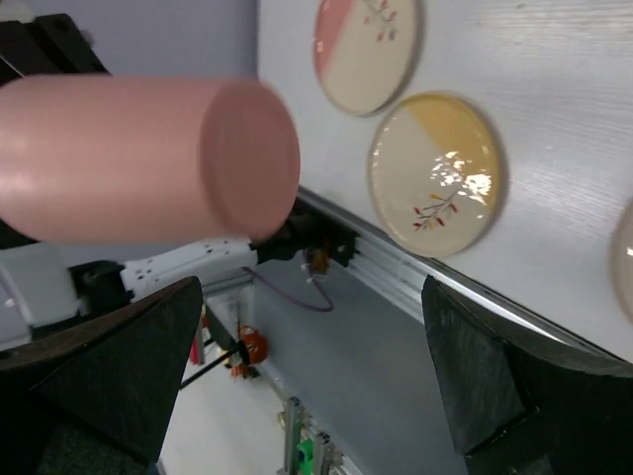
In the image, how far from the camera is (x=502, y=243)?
17.43 inches

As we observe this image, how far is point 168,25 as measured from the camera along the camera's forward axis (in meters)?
0.72

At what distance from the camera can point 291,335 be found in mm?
911

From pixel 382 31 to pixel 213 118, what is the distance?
0.46 meters

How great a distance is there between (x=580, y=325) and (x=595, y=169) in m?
0.16

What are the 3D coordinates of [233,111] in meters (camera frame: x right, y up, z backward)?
(-0.034, 0.046, -0.144)

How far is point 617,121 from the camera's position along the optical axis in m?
0.34

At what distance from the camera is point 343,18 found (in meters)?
0.57

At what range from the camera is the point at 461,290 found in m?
0.50

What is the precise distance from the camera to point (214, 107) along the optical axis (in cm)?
13.9

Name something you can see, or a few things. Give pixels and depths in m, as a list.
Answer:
- cup (148, 158): 0.143 m

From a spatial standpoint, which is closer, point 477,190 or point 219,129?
point 219,129

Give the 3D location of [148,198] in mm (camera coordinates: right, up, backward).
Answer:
(-67, 14, -148)

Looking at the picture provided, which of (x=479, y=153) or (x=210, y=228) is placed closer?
(x=210, y=228)

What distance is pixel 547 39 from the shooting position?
365mm

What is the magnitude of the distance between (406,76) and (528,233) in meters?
0.25

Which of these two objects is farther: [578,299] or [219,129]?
[578,299]

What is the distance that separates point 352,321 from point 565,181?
42.8cm
